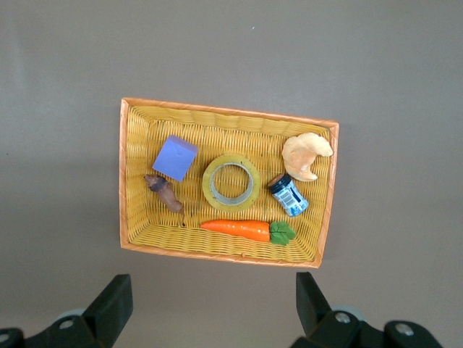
[INFO] the yellow basket seen at (253, 134) distance from viewpoint: 56 centimeters
[INFO] the tape seen at (224, 203) distance from viewpoint: 56 centimeters
[INFO] the yellow basket seen at (253, 134) width (real): 39 centimeters
[INFO] the tape seen at (224, 203) est. width: 11 centimeters
